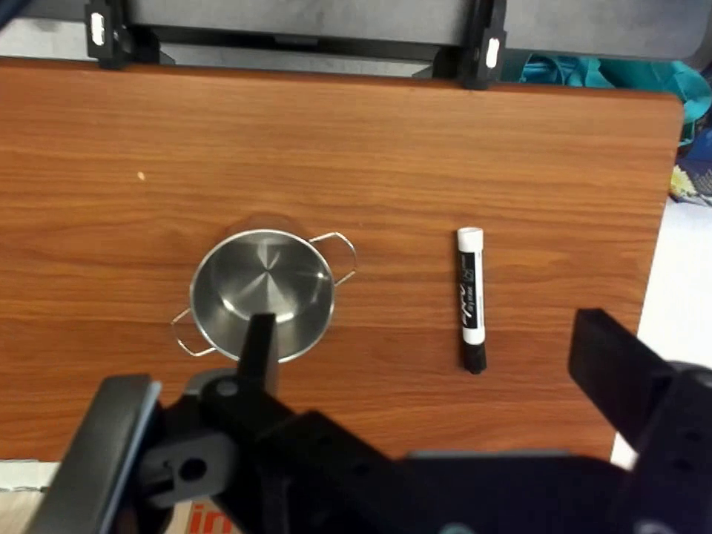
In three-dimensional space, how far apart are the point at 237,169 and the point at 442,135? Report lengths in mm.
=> 157 millimeters
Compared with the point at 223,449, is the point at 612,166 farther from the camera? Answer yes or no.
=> Yes
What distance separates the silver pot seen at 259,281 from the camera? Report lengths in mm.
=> 429 millimeters
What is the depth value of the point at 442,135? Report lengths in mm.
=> 416 millimeters
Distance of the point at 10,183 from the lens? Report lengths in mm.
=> 390 millimeters
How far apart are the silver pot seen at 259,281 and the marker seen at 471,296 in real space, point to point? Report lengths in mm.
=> 169 millimeters
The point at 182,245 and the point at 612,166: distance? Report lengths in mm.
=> 341 millimeters
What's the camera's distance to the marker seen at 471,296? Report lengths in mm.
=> 438 millimeters
